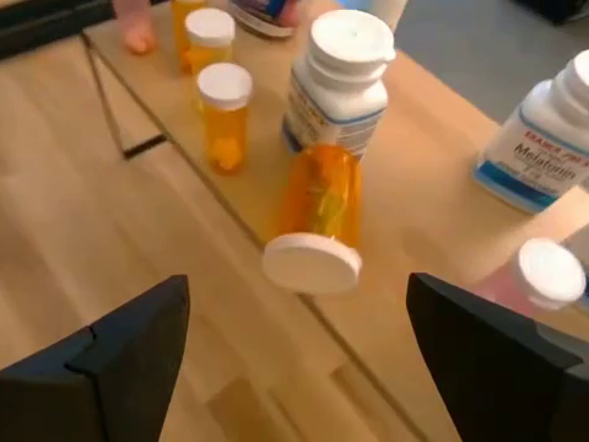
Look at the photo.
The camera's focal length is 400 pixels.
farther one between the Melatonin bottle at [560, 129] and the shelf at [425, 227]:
The shelf.
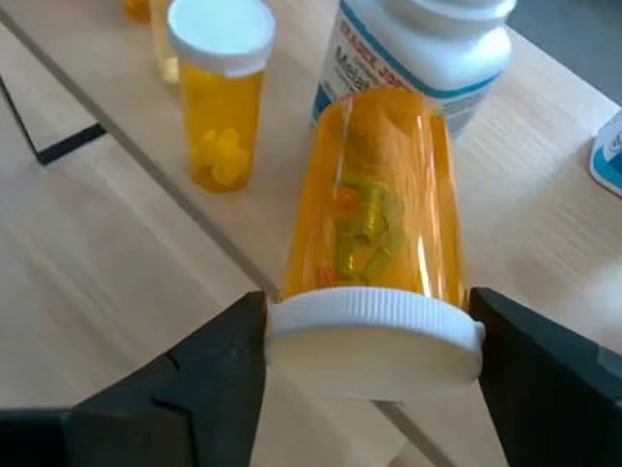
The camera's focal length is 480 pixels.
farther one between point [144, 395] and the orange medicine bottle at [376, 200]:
The orange medicine bottle at [376, 200].
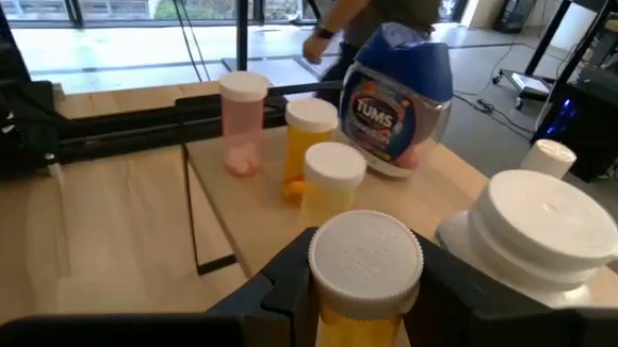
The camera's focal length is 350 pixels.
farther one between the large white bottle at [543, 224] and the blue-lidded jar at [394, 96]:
The blue-lidded jar.
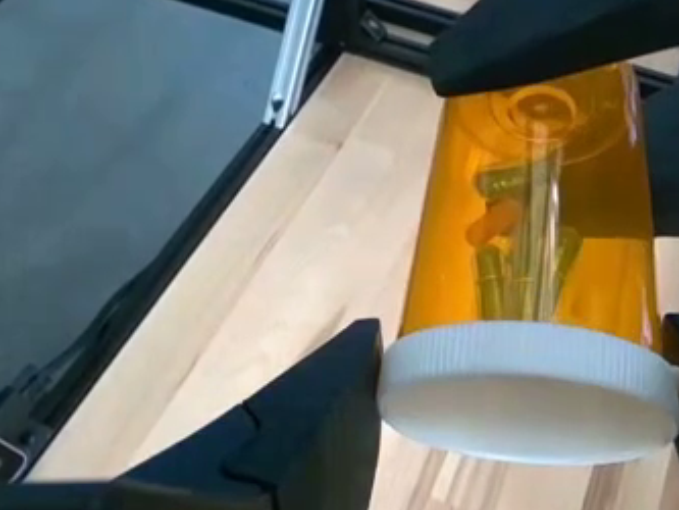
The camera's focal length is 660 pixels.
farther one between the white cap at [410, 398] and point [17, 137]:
Point [17, 137].
